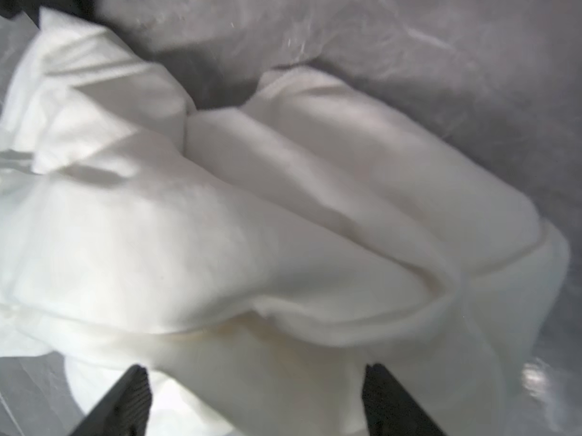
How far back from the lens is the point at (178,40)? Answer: It's 19.2 cm away.
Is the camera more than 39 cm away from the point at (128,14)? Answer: Nope.
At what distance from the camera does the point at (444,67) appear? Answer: I'd estimate 14.9 cm.
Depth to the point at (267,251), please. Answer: The camera is 9.1 cm from the point at (267,251).
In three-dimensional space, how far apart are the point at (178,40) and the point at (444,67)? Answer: Looks like 15.3 cm.
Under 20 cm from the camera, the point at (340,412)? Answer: Yep.
